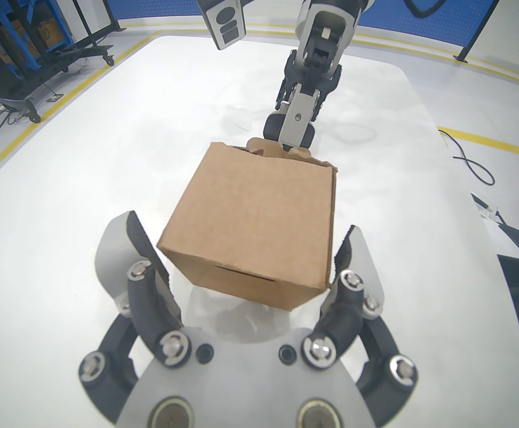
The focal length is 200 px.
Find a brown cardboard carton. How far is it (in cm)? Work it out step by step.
Position in the image: (249, 227)
Edge pixels: (180, 198), (331, 239)
Size in the image = √((331 - 180)² + (239 - 198)²) = 156 px
True size ≈ 8.1 cm
Depth = focal length · true size / size in the image = 200 · 8.1 / 156 = 10.4 cm
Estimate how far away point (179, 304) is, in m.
0.149
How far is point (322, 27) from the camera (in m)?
0.155
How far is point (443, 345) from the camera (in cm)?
13.4
